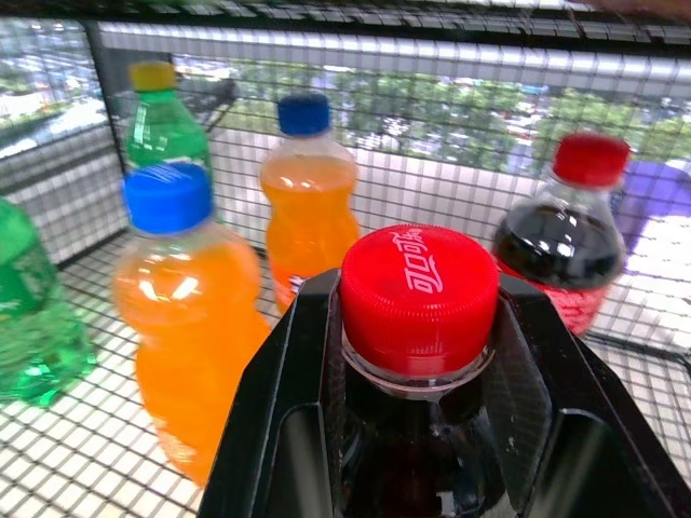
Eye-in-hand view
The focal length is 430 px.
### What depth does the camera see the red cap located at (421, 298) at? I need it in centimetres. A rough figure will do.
7

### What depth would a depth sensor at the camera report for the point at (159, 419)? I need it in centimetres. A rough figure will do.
18

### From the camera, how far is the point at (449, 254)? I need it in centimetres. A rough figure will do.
8

